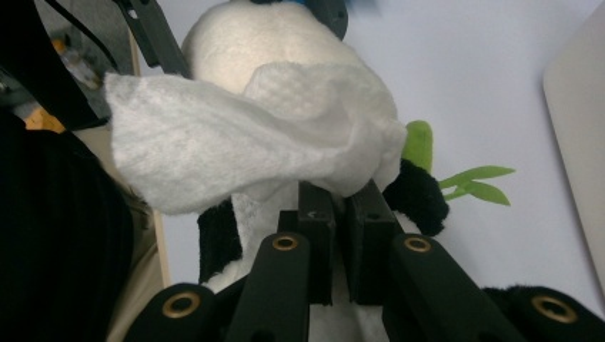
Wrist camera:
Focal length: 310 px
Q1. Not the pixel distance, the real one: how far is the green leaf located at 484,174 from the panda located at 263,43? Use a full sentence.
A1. The real-world distance between the green leaf located at 484,174 and the panda located at 263,43 is approximately 8.7 in.

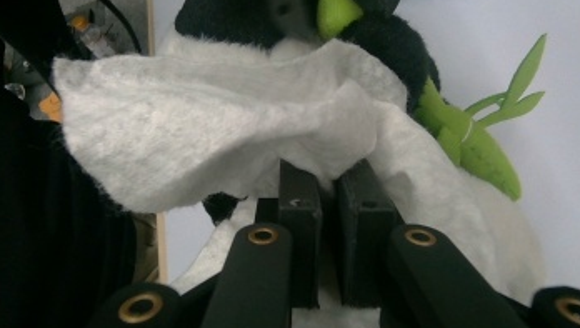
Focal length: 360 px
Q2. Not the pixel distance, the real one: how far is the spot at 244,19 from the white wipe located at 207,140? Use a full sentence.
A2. The real-world distance between the spot at 244,19 and the white wipe located at 207,140 is approximately 3.1 in.

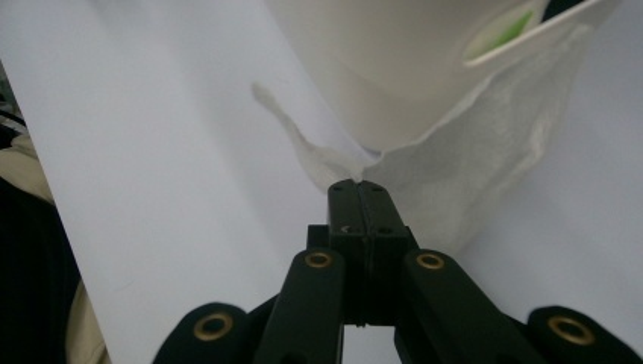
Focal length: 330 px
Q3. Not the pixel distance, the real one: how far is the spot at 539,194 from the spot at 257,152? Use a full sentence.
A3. The real-world distance between the spot at 539,194 and the spot at 257,152 is approximately 7.4 in.

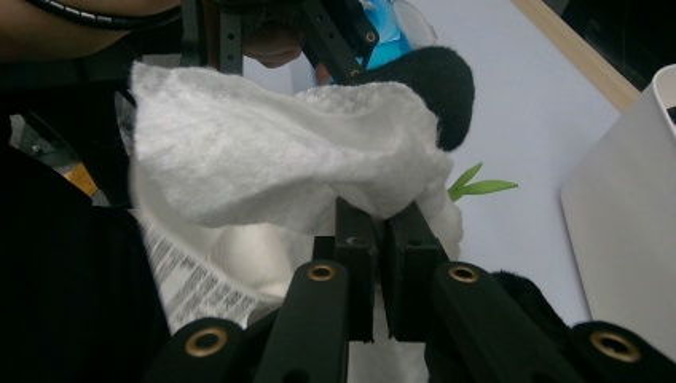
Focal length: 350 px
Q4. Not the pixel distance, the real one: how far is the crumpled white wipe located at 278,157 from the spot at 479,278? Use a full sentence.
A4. The real-world distance between the crumpled white wipe located at 278,157 and the spot at 479,278 is approximately 2.0 in.

